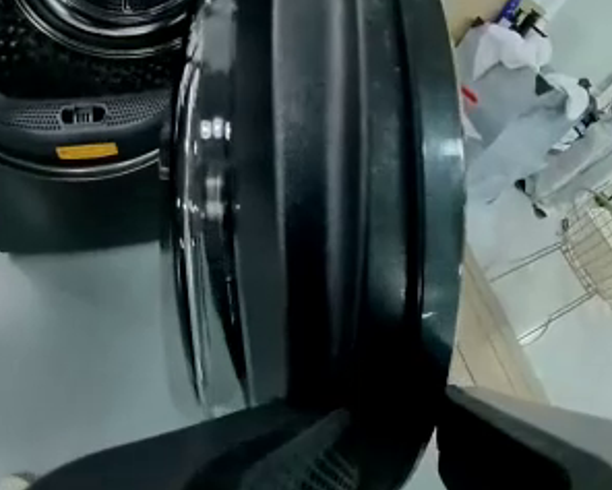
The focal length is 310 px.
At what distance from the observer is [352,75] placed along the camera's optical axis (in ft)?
0.23

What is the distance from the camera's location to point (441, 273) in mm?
73

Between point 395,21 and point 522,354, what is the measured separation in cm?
138.9

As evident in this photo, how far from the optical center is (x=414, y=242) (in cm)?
7.3

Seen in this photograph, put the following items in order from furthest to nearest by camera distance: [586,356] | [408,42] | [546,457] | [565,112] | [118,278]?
1. [586,356]
2. [565,112]
3. [118,278]
4. [408,42]
5. [546,457]

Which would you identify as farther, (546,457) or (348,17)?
(348,17)

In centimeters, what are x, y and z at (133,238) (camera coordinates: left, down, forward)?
(38.5, -1.3, 69.3)

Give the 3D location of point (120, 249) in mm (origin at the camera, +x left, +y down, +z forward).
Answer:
(420, 9, 699)

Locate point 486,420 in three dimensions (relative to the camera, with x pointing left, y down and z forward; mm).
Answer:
(-42, 45, 62)

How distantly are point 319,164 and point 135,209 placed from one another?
0.65 m

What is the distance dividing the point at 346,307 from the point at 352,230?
0.02m

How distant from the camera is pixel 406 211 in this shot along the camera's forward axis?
7.2 centimetres

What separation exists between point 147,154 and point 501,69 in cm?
121.9

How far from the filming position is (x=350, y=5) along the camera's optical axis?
68 millimetres

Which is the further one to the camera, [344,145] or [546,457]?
[344,145]

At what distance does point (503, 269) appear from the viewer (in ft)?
4.44

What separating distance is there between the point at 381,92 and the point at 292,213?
0.04 meters

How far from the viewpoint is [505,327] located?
3.564 ft

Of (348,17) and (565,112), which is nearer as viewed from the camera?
(348,17)

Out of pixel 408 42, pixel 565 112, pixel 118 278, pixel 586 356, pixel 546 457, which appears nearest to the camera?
pixel 546 457

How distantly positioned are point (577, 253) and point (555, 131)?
0.62m

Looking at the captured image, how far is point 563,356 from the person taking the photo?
1.16 meters

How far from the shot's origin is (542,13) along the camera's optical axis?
3.337 feet
